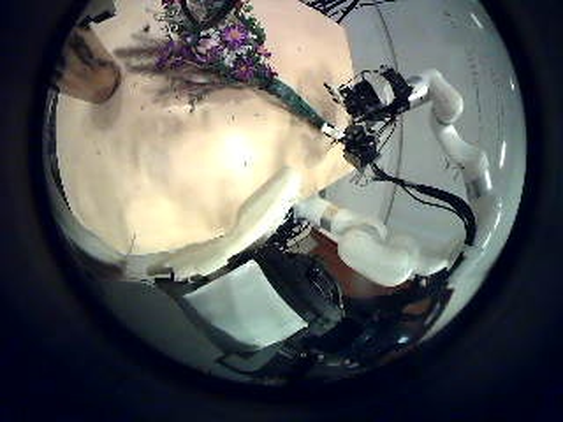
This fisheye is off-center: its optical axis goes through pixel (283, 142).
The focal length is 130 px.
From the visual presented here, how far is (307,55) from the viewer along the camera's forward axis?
399 millimetres

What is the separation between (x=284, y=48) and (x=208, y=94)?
0.259 m

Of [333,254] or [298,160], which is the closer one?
[298,160]

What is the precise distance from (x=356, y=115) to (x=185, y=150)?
388 millimetres

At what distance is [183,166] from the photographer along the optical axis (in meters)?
0.237

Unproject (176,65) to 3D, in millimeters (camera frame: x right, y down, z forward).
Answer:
(-148, -107, 135)

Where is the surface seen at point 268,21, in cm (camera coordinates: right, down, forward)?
(-4.5, -36.0, 30.6)

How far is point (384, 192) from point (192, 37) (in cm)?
137.3

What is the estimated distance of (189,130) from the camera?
0.783ft

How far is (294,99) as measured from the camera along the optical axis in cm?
28.9

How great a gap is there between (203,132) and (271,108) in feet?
0.588

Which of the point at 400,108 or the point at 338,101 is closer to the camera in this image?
the point at 400,108

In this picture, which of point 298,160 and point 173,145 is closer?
point 173,145

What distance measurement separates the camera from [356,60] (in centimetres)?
91.6

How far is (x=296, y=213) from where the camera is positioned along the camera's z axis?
473mm

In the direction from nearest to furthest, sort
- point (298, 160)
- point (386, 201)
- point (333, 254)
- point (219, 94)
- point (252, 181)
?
point (219, 94)
point (252, 181)
point (298, 160)
point (386, 201)
point (333, 254)

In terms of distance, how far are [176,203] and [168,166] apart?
0.087 m

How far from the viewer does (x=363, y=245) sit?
22.8 centimetres

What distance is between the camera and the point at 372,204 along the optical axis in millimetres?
1012

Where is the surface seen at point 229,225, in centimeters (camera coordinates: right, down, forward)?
(-14.3, 22.1, 30.1)

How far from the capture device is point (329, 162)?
510 millimetres

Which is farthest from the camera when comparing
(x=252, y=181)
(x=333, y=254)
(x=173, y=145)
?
(x=333, y=254)

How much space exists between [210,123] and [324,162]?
404mm
